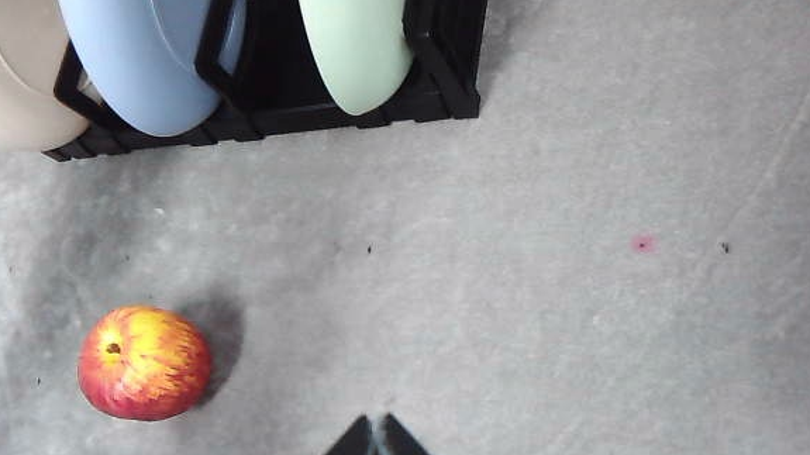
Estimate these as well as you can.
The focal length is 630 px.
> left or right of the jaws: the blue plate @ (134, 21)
left
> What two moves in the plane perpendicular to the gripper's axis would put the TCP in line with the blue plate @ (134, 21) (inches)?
left: 5.2 inches, up: 3.6 inches
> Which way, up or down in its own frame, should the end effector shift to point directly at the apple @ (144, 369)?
down
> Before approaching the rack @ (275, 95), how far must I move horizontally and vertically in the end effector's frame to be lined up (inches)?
left: 2.9 inches, up: 2.0 inches
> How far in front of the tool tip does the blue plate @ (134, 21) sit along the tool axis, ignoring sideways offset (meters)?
around 0.266 meters
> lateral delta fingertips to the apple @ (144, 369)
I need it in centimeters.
left: 13.8 centimeters
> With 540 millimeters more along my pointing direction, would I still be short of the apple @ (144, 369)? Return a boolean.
false
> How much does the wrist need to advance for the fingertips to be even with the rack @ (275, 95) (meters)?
around 0.371 meters
